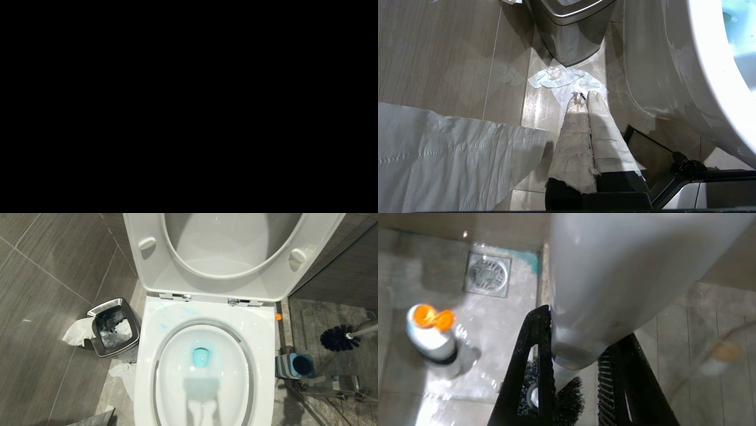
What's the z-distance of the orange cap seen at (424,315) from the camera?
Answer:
450 mm
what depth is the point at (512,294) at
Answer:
777 mm
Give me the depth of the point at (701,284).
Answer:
930 mm
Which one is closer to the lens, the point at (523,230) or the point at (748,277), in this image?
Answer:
the point at (523,230)
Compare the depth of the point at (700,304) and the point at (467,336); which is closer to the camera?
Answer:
the point at (467,336)
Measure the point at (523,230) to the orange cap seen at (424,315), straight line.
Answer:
353 mm
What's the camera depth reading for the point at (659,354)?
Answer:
790 mm
